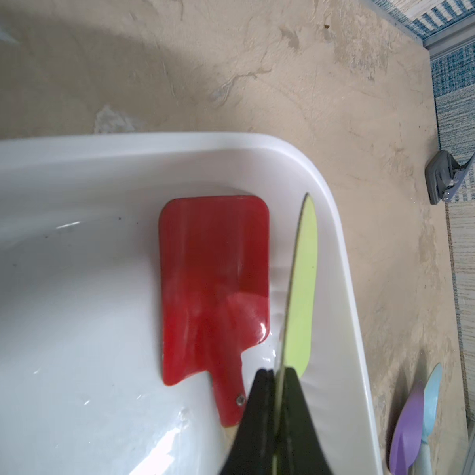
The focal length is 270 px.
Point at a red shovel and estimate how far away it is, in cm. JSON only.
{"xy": [215, 279], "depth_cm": 14.4}
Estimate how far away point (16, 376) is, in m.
0.10
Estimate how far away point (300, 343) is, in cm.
10.7
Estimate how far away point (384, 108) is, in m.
0.34
